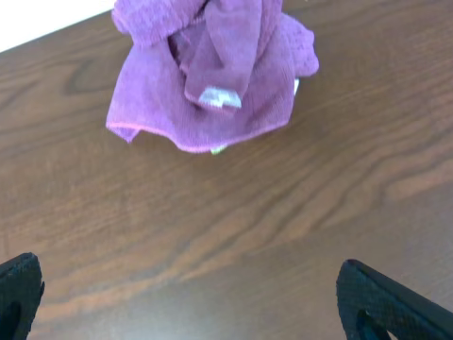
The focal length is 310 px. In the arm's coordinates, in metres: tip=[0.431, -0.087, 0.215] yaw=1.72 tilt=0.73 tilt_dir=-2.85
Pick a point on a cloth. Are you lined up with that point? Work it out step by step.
Cloth: at (222, 53)
Going straight down, the gripper lands at: (214, 267)
Error right in the image ≈ 0.013 m
Error up in the image ≈ 0.163 m
Image right, in the arm's axes = (cos(yaw), sin(yaw)) = (cos(1.72), sin(1.72)) = (-0.149, 0.989)
Image up, in the arm's axes = (-sin(yaw), cos(yaw)) = (-0.989, -0.149)
Move = error right × image right + error up × image up = 0.013 × (-0.149, 0.989) + 0.163 × (-0.989, -0.149) = (-0.163, -0.011) m
Goal = tip + move = (0.431, -0.087) + (-0.163, -0.011) = (0.268, -0.098) m
Distance to move = √((-0.163)² + (-0.011)²) = 0.163 m
Lined up (within 0.02 m)? 0.163 ≥ 0.02, so no
